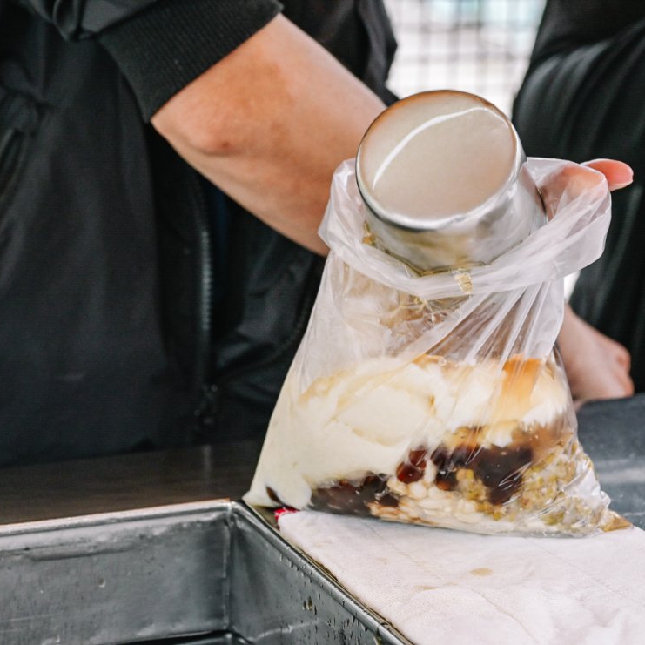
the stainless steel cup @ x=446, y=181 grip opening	84 millimetres
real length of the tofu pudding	157 millimetres
